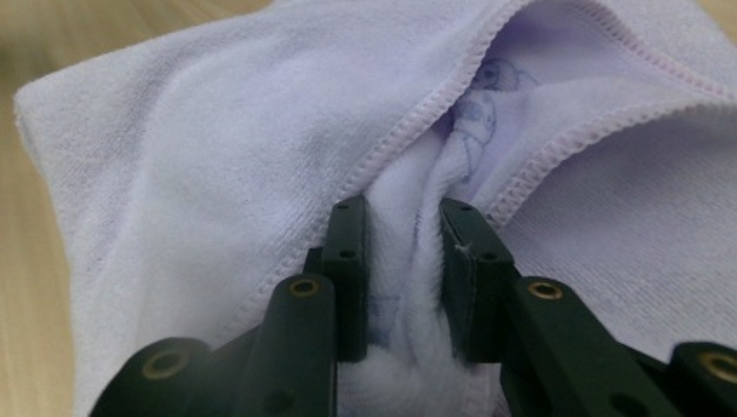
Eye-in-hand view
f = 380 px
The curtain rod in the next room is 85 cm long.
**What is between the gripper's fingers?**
a fold of the pale cloth

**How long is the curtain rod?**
85 cm

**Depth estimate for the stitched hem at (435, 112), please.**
12.8 centimetres

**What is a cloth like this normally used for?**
It is normally used for wiping or drying things.

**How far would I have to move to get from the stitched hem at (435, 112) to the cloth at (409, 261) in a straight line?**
5.3 centimetres

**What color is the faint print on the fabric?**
blue

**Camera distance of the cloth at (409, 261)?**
10.9 centimetres

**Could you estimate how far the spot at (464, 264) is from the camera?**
8.3 centimetres

